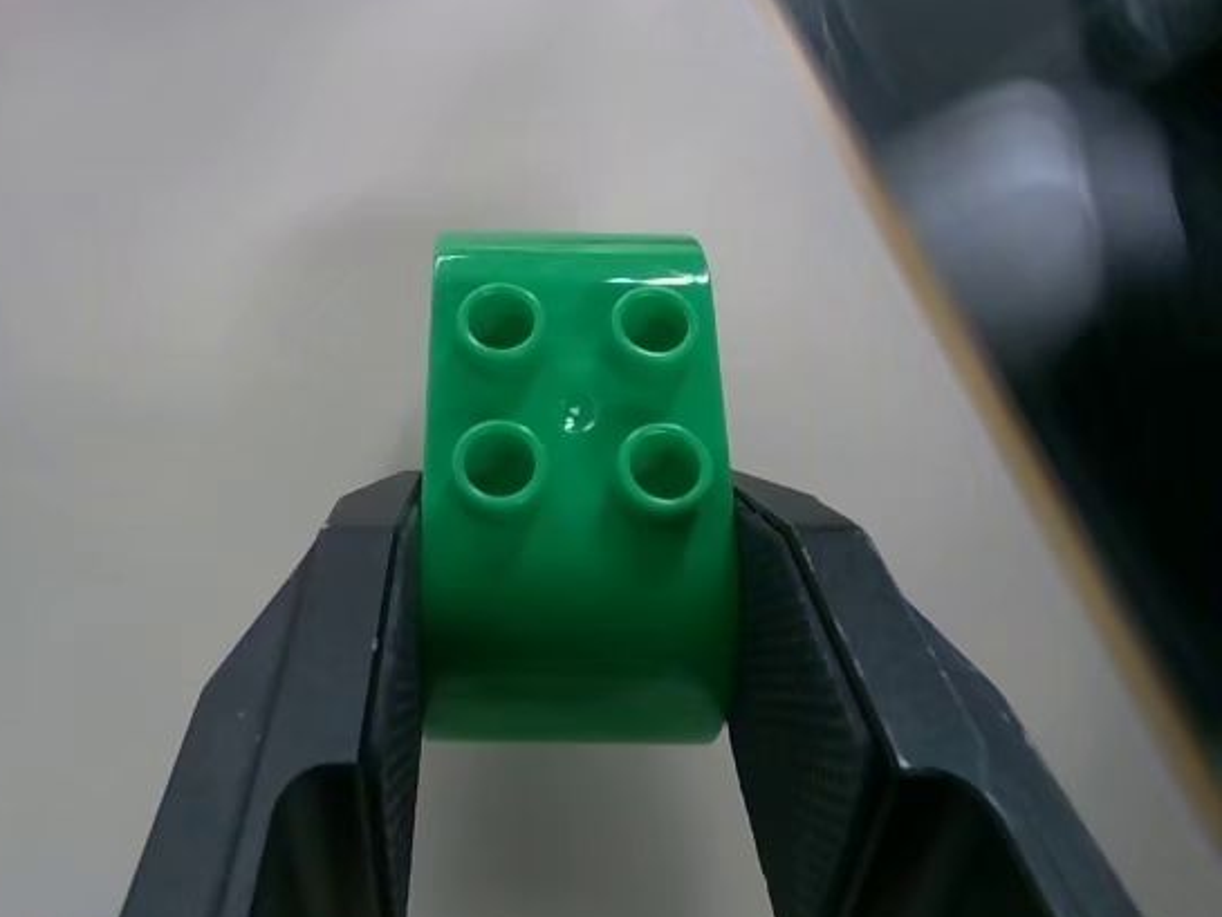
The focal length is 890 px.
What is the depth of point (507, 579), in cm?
7.8
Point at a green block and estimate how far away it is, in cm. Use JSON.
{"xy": [577, 510], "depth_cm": 8.0}
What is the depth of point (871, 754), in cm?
5.9
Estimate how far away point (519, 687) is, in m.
0.080
